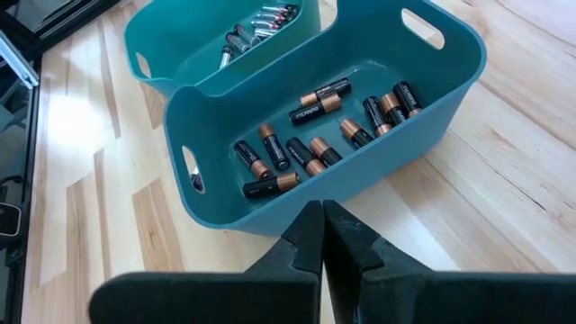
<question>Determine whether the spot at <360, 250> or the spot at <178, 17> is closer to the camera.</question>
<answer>The spot at <360, 250>.</answer>
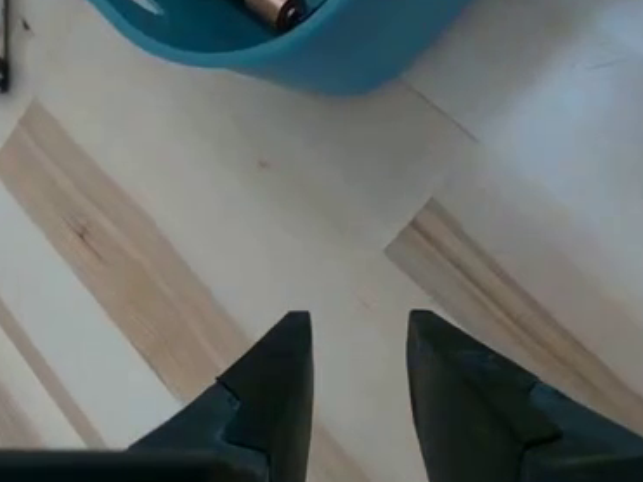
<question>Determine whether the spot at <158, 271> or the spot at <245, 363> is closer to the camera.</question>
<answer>The spot at <245, 363>.</answer>
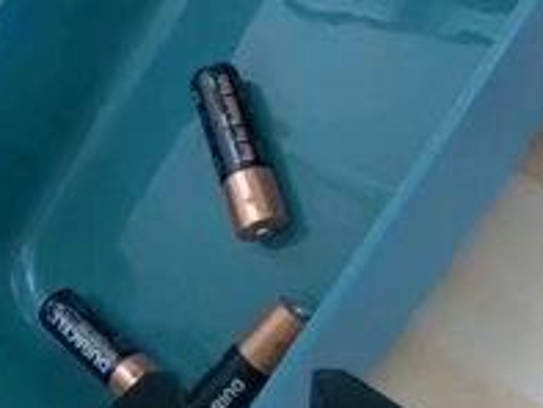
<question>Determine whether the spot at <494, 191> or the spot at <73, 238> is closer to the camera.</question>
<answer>The spot at <494, 191>.</answer>
